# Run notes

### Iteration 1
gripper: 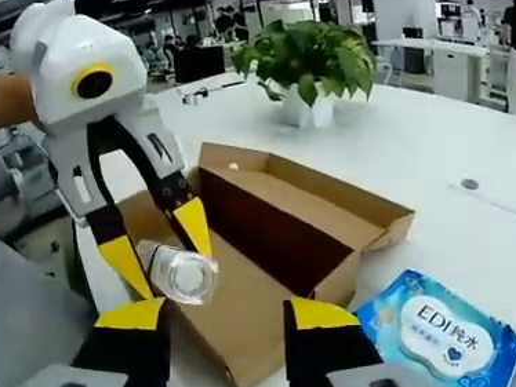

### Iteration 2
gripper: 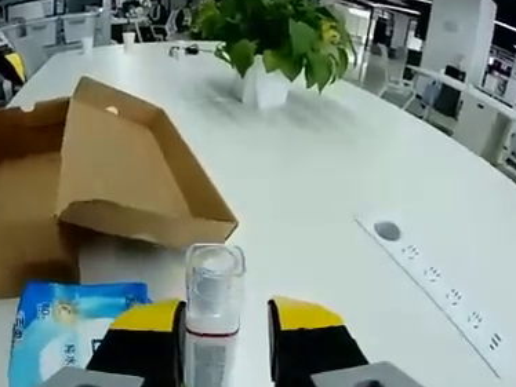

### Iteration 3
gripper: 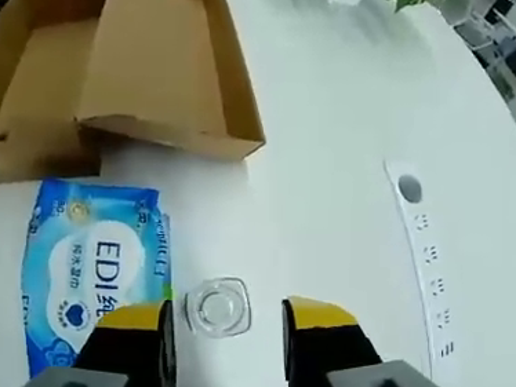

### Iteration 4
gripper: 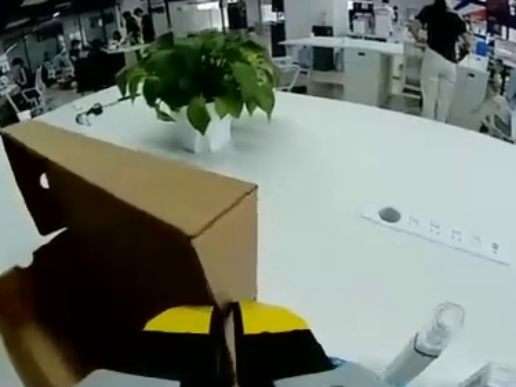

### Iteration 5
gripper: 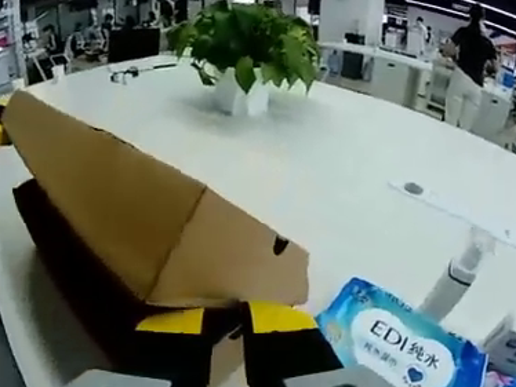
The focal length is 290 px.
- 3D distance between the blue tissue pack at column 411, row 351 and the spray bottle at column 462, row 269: 8.2 centimeters
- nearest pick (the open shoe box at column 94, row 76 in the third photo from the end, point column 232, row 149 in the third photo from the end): The open shoe box at column 94, row 76 in the third photo from the end
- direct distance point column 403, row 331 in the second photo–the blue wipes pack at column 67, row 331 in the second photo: 28.5 centimeters
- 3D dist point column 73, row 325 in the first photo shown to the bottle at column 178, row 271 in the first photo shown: 25.1 centimeters
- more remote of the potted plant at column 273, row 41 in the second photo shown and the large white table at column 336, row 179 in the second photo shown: The potted plant
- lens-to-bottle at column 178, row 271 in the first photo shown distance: 14.7 centimeters
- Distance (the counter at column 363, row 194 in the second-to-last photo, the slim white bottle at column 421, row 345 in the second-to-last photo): 35.6 centimeters
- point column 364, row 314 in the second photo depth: 25.0 centimeters
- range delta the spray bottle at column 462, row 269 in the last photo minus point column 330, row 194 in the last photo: -24.9 centimeters
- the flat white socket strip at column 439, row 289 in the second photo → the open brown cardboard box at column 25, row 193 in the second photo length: 53.4 centimeters
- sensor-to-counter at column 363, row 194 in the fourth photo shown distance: 52.1 centimeters
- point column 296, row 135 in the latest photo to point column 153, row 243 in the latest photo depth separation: 55.4 centimeters
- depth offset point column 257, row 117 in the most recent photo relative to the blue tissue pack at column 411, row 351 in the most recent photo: 52.4 centimeters
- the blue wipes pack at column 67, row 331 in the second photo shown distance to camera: 15.0 centimeters
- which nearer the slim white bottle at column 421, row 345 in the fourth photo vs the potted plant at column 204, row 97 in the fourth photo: The slim white bottle
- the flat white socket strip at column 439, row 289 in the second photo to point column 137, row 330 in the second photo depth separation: 19.9 centimeters
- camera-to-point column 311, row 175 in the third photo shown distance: 30.8 centimeters
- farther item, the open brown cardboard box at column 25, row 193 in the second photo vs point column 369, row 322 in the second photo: The open brown cardboard box at column 25, row 193 in the second photo
